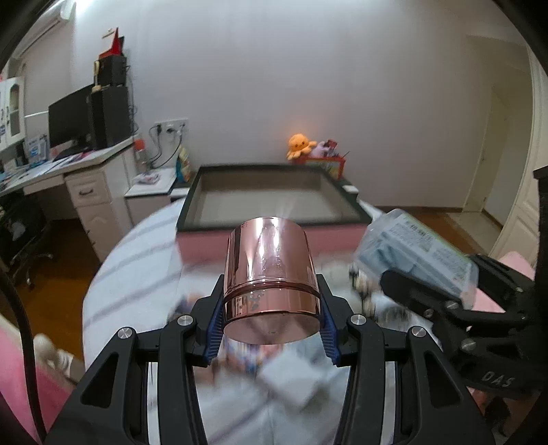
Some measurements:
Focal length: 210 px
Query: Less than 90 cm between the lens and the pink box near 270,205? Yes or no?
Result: Yes
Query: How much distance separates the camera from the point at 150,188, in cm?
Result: 105.6 cm
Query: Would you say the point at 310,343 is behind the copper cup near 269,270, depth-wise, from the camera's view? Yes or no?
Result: Yes
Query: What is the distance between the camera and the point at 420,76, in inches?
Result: 43.4 in
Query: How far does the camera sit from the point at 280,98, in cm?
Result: 117.8 cm
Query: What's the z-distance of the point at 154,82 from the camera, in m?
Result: 0.961 m
